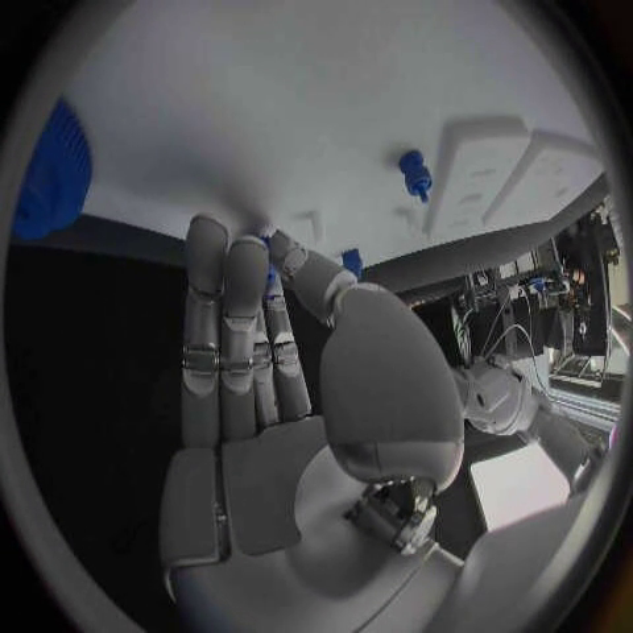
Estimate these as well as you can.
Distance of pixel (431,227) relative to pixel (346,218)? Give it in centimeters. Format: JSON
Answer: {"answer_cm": 8.8}
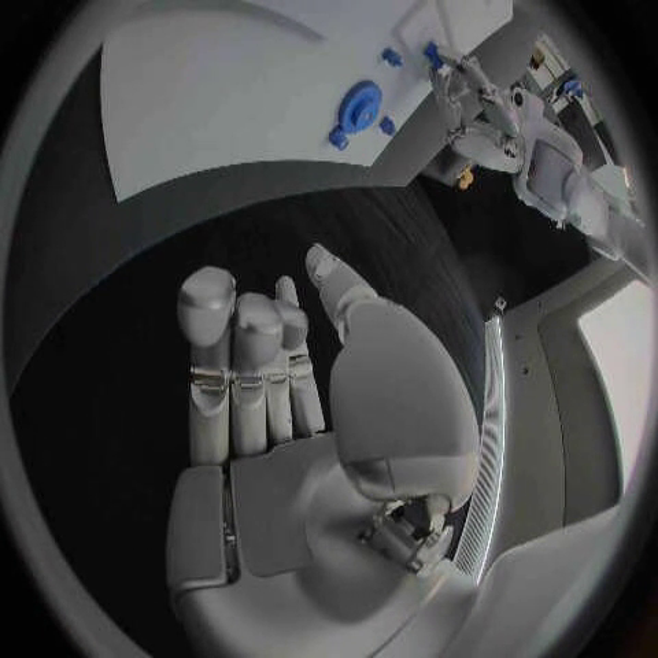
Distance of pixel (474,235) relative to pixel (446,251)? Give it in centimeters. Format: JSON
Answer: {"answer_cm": 62.4}
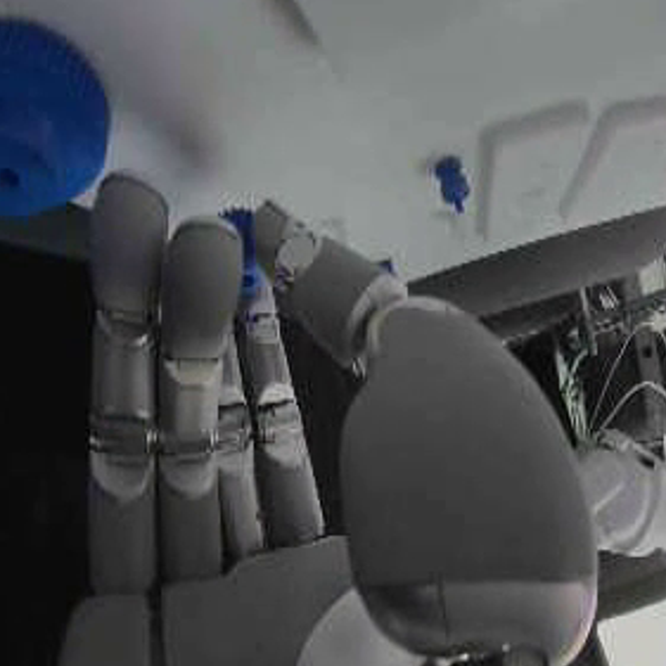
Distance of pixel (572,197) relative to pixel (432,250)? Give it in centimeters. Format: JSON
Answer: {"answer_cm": 10.9}
